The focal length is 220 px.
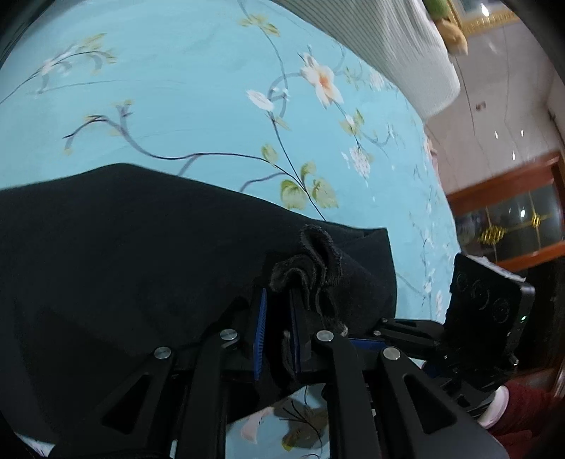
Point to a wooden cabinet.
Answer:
[512,212]

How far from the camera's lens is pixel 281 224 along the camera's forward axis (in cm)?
14.9

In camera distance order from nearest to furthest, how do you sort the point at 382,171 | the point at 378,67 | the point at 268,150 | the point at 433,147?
the point at 268,150
the point at 382,171
the point at 378,67
the point at 433,147

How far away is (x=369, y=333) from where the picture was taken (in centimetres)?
16.1

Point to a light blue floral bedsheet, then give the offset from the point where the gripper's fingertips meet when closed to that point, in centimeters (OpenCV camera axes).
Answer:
(176, 87), offset (-9.0, -16.9, 1.5)

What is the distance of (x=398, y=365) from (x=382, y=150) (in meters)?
0.40

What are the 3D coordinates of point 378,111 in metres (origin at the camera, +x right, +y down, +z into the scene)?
(0.223, -0.282, 0.392)

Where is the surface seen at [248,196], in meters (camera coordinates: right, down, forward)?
(-0.020, -0.028, 0.143)

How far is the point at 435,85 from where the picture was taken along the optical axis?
0.48 metres

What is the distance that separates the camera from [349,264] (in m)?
0.16

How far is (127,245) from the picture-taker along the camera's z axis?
0.333 feet

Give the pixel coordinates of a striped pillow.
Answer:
[388,43]

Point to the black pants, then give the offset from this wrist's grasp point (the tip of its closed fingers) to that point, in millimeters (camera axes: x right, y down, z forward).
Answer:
(141, 248), offset (-76, -29, -25)

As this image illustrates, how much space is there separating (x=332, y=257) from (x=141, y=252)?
110 millimetres

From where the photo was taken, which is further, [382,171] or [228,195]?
[382,171]

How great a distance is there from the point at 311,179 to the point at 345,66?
0.33m

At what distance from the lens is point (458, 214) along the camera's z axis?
158.0 cm

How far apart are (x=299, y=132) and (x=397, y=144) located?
322mm

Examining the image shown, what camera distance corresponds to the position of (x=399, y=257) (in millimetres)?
305

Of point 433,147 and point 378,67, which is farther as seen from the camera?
point 433,147

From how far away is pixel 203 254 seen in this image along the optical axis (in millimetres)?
123
